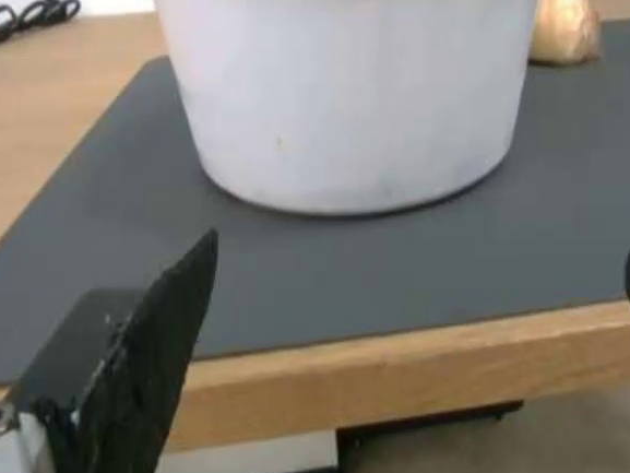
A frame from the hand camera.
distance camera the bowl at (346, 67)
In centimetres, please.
Roughly 21.8 centimetres.

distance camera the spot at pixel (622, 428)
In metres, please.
That's 1.156 metres.

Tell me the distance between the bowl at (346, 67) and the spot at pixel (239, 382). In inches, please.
4.0 inches

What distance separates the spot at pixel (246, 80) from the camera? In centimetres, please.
Approximately 23.4 centimetres.

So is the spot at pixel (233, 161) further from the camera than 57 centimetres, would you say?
no

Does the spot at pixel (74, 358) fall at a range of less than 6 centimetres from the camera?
no

